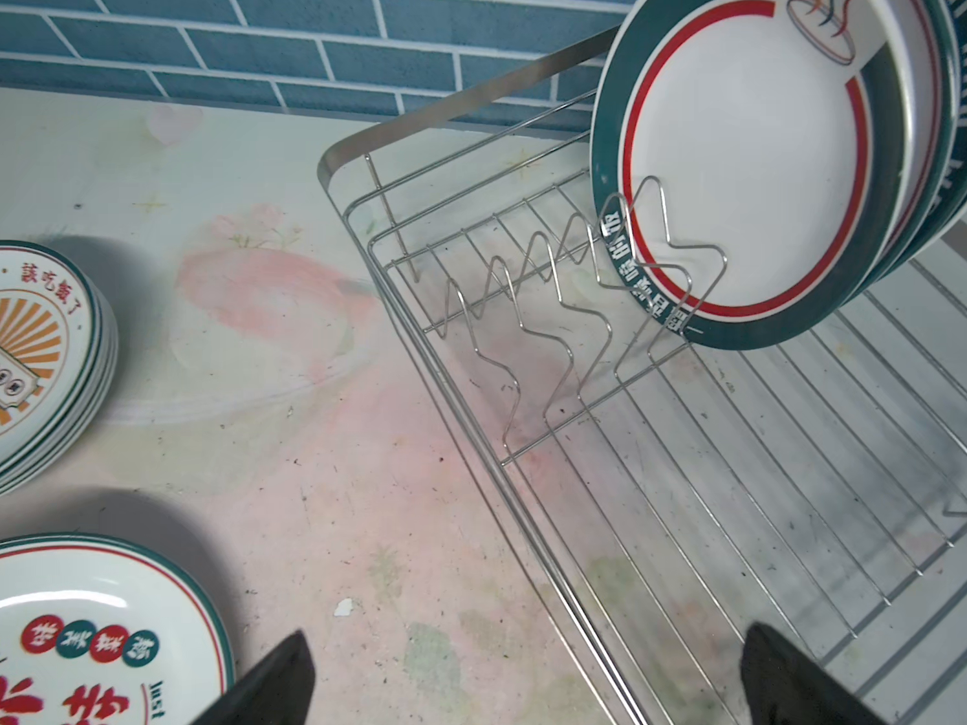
<question>Scanning the photo from its right edge to its left, does the centre come before or after the lettered plate at (61, 654)?</question>
<answer>before</answer>
<question>Counting pixel columns from the left edge, does the green-rimmed plate at (751, 105) come before the middle column?</question>
<answer>no</answer>
<question>If this image were split down the middle into two tiles, which tile would lack the part of the dish rack at (708, 490), left or right?</question>
<answer>left</answer>
